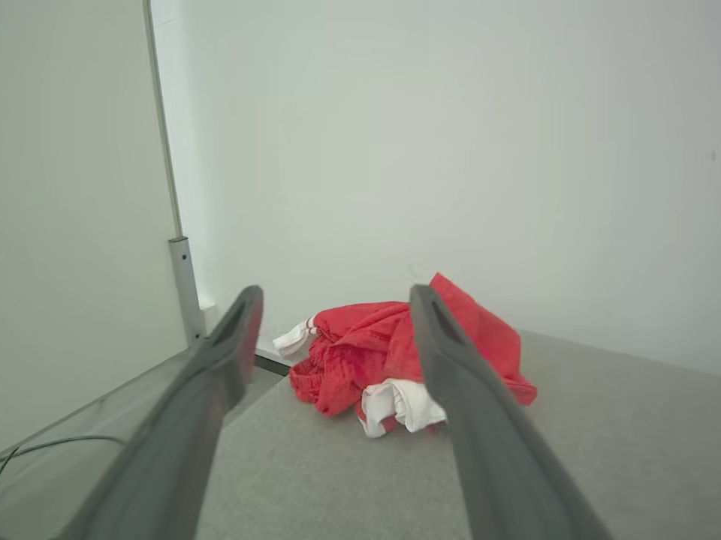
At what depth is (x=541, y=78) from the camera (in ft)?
1.883

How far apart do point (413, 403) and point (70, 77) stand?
2.654ft

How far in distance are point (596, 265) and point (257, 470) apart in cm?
58.0

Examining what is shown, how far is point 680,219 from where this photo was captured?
1.770 ft

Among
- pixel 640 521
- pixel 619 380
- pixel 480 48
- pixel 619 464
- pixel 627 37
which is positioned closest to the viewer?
pixel 640 521

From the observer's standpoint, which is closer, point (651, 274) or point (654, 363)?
point (654, 363)

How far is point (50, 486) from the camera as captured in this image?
2.053ft

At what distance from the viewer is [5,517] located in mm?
556

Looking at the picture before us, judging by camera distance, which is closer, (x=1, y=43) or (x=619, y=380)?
(x=619, y=380)

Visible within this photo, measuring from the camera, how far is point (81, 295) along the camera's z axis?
683 mm

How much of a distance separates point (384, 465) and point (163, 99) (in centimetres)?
87.5

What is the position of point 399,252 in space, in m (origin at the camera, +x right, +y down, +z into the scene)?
(0.076, -0.034, 0.735)

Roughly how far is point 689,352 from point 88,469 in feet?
3.632

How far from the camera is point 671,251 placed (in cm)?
55.3

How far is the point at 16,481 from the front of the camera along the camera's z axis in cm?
62.7

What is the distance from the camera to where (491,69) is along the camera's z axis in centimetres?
59.8

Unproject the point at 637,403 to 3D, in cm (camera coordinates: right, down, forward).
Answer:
(27.5, 13.3, 36.7)

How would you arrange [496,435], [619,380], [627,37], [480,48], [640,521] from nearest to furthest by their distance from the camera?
[496,435] → [640,521] → [619,380] → [627,37] → [480,48]

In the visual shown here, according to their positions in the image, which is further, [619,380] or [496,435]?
[619,380]

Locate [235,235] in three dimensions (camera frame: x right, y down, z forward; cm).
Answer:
(-31.6, -8.8, 90.5)

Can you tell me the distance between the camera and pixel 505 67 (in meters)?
0.590

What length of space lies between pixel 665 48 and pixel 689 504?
0.552 meters

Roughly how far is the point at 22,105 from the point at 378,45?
623 millimetres
